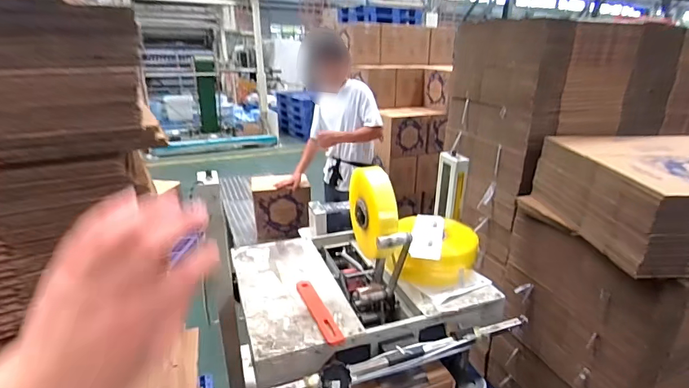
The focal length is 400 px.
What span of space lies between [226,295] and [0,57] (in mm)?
943

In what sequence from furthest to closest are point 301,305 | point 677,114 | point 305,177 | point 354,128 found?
1. point 305,177
2. point 354,128
3. point 677,114
4. point 301,305

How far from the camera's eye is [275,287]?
114.7 cm

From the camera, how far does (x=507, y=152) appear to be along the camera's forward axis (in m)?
1.625

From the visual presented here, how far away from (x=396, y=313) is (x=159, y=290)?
0.936m

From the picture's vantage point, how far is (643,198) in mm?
961

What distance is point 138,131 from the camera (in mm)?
386

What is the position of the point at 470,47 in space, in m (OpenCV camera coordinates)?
(0.562, -0.646, 1.788)

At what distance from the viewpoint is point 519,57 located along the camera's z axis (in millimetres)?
1486

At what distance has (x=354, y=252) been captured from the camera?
4.673 ft

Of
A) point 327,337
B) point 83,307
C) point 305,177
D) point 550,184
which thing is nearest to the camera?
point 83,307

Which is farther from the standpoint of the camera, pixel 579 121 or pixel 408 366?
pixel 579 121

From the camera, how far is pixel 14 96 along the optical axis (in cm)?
34.5

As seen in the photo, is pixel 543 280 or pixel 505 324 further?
pixel 543 280

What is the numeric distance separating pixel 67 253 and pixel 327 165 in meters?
2.311

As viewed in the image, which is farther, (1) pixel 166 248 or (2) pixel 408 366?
(2) pixel 408 366

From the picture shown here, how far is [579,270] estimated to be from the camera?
4.184 ft

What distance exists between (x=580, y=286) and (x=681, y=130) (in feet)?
3.002

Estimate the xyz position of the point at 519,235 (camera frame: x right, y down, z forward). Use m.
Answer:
(0.714, 0.168, 1.590)

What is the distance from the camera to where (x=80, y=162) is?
1.302 ft

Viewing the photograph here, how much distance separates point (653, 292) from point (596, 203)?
0.290 metres

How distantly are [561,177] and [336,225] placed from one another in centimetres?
80.7

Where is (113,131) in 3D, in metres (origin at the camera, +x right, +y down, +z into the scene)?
(-0.202, -0.054, 0.375)
